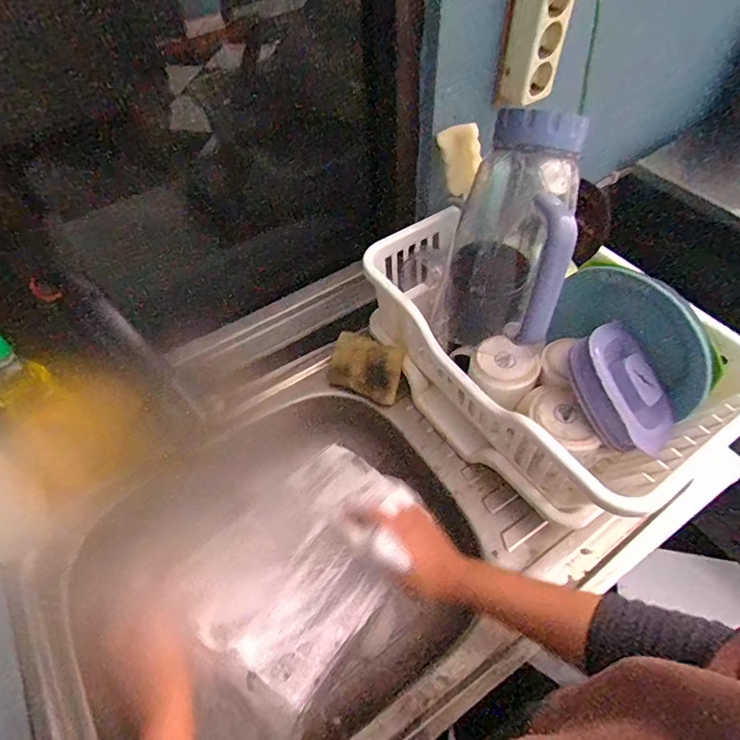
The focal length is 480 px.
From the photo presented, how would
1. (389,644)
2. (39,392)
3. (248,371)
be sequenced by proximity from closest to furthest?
(39,392) < (389,644) < (248,371)

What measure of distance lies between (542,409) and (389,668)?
38.5 centimetres

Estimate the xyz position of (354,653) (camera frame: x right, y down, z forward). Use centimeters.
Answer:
(-2.0, 36.7, 62.5)

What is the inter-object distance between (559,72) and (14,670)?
911 mm

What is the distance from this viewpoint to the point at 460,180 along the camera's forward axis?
64.5 centimetres

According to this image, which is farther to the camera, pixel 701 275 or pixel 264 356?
pixel 701 275

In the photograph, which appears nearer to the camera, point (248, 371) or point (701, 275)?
point (248, 371)

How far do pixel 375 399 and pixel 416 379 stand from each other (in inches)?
2.57

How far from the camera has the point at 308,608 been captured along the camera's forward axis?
0.437 metres

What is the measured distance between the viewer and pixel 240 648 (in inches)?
15.40

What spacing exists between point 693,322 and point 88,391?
0.685m

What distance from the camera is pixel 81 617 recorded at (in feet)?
1.836

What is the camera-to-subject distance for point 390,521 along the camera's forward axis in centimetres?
48.8

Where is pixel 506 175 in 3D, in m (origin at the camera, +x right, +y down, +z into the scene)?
(0.147, -0.209, 0.521)

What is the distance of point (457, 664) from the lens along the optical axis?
50.4cm

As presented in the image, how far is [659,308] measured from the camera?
0.507 meters

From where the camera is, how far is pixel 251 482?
2.307 feet

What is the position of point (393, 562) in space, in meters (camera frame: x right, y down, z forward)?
(0.023, 0.187, 0.471)

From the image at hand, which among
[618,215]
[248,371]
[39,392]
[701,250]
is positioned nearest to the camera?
[39,392]

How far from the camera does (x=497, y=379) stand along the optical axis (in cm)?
55.9

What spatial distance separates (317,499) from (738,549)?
3.711ft

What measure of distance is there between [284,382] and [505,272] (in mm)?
363
